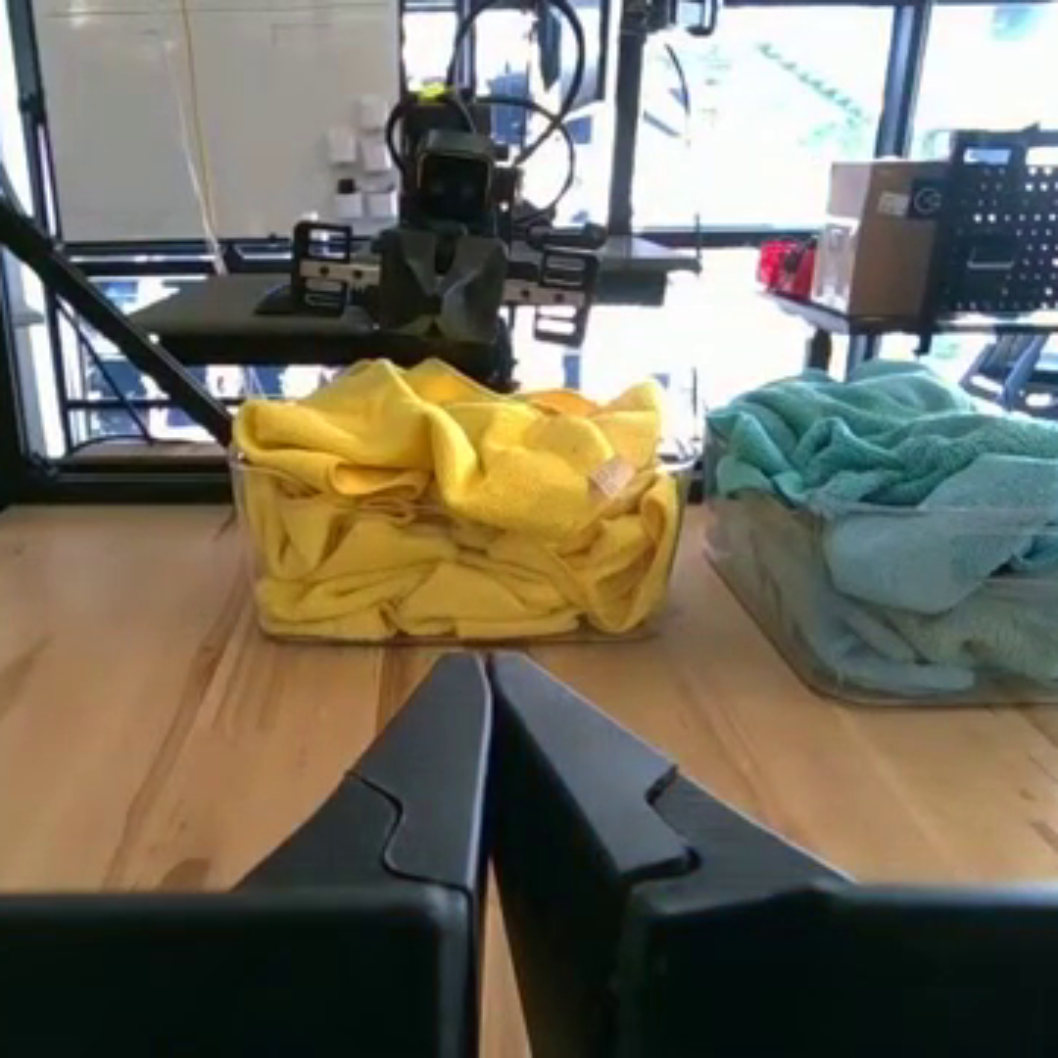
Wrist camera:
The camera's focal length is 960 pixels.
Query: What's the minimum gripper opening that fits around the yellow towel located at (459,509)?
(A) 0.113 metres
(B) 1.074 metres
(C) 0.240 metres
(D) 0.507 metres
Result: C
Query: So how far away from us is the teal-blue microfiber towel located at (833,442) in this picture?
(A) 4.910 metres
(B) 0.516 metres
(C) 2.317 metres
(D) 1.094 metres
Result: B
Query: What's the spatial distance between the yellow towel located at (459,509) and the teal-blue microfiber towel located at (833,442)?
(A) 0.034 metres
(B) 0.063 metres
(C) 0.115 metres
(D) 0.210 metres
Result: D
